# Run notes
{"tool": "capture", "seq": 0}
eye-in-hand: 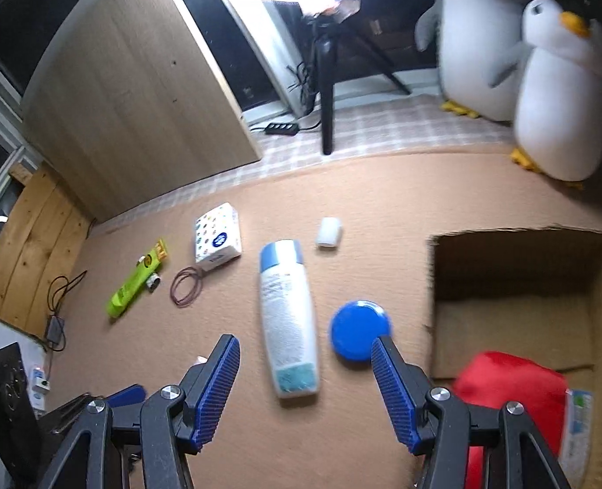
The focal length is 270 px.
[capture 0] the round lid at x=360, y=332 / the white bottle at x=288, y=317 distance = 6.1 centimeters
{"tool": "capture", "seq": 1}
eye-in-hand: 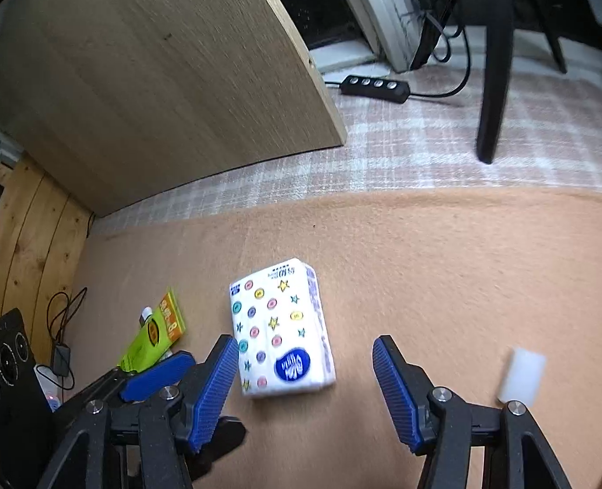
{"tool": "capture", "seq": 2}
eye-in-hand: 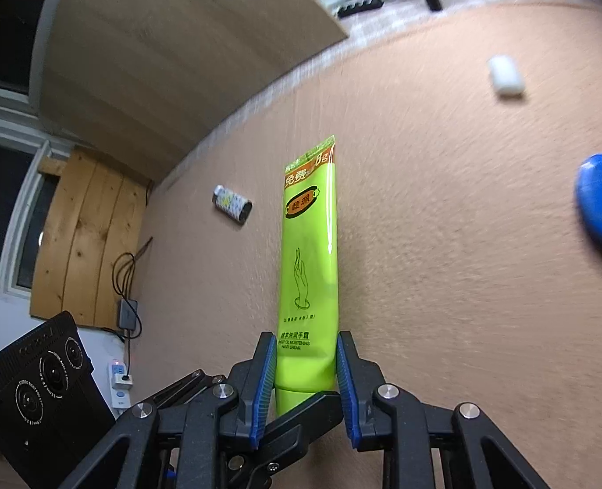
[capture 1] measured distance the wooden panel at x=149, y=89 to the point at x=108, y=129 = 10.9 centimeters
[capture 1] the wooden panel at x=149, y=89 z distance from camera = 20.1 centimeters
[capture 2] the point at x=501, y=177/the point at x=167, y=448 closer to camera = the point at x=167, y=448
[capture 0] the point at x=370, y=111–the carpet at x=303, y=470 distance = 47.1 centimeters
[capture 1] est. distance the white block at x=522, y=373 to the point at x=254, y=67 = 26.5 centimeters
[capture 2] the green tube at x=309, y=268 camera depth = 12.1 centimeters
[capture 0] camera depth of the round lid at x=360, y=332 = 20.2 centimeters
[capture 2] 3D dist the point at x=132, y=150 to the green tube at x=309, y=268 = 58.7 centimeters
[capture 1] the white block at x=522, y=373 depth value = 9.2 centimeters
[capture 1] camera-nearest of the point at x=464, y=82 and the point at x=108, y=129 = the point at x=464, y=82
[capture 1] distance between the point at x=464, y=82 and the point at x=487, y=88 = 7.1 centimeters
